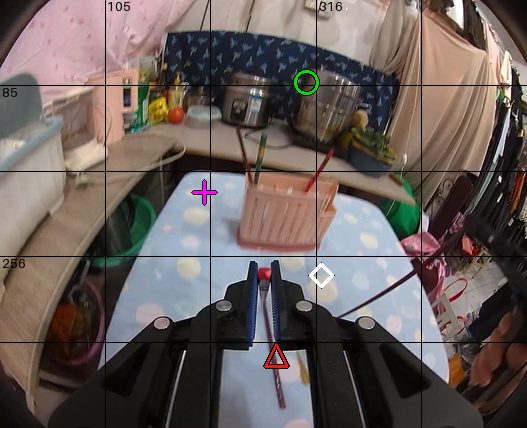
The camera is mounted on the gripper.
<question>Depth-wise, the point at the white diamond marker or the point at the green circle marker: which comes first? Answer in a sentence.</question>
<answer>Pretty sure it's the point at the white diamond marker.</answer>
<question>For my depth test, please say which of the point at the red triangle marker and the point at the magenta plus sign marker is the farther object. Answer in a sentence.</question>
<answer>The point at the magenta plus sign marker is the more distant one.</answer>
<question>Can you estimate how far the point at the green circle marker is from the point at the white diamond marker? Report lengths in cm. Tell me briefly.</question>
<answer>Close to 79.3 centimetres.</answer>
